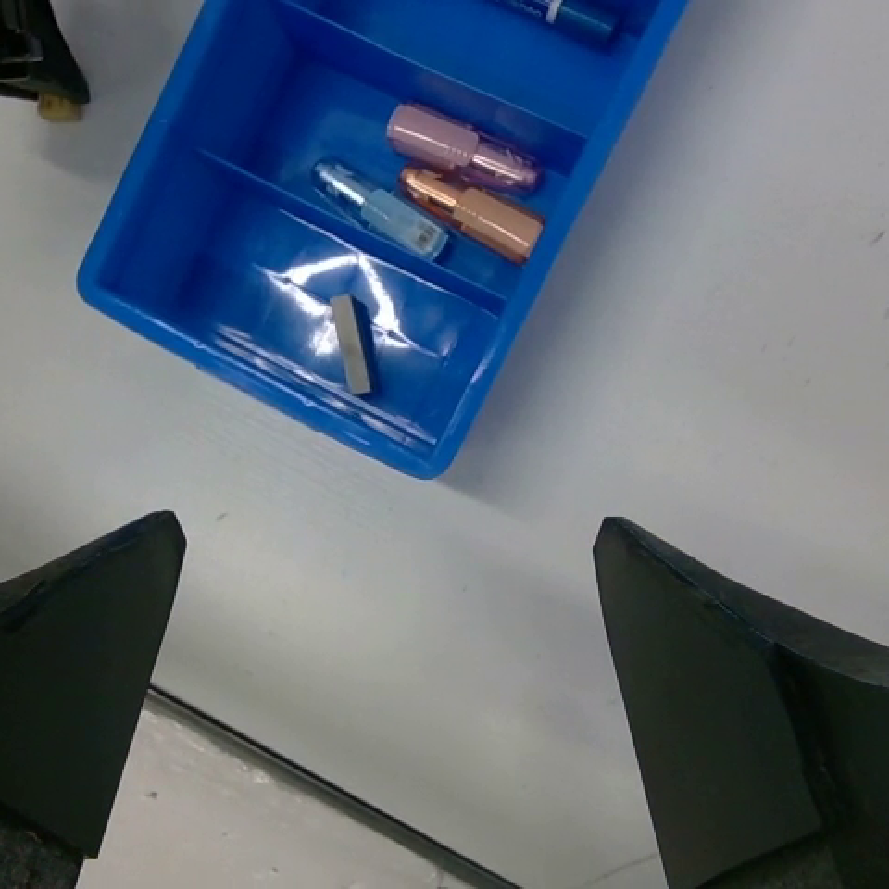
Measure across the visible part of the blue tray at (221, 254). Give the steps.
Actual size ≈ 19.5 cm
Edges: (184, 53), (562, 246)
Apparent size = sqrt((562 - 184)^2 + (246 - 53)^2) = 424 px
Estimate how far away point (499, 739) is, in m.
0.403
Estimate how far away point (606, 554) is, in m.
0.142
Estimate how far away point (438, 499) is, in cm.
40.5
